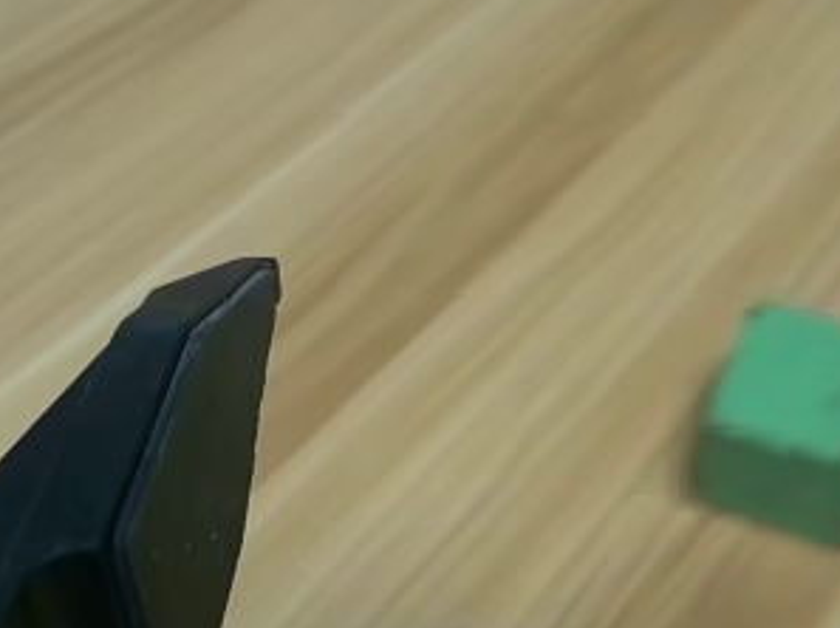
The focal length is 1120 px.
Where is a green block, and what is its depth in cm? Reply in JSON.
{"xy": [801, 420], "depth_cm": 25.1}
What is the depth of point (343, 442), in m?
0.306
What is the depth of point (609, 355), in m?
0.319
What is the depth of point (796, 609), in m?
0.263
